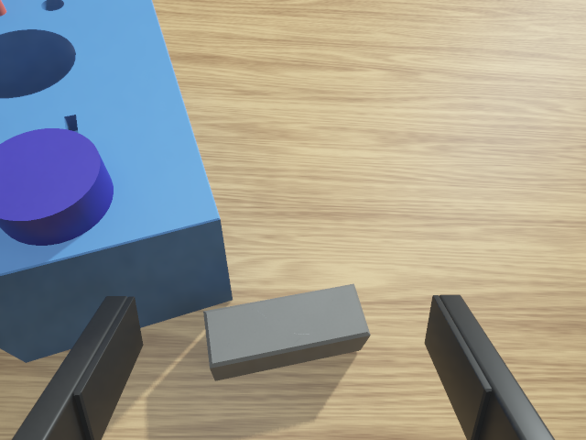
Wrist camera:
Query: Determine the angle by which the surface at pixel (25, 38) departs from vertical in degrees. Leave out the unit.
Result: 0
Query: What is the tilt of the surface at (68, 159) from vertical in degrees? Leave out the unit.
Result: 90
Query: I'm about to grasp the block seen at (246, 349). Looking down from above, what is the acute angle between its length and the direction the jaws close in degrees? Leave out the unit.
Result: 12
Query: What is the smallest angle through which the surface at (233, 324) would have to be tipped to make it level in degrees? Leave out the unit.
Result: 0
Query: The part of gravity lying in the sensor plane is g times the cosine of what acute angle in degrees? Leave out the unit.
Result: 57
